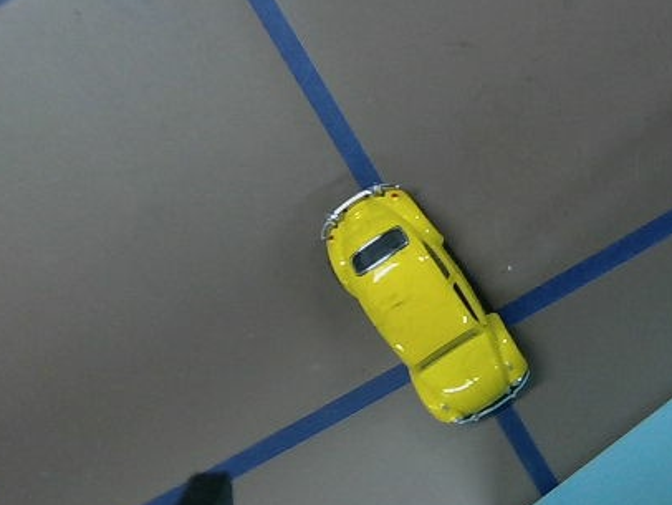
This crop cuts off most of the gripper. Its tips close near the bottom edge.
- jaw alignment to the car: Left 0.02 meters, up 0.02 meters.
- TCP advance needed to reach the car: 0.16 meters.
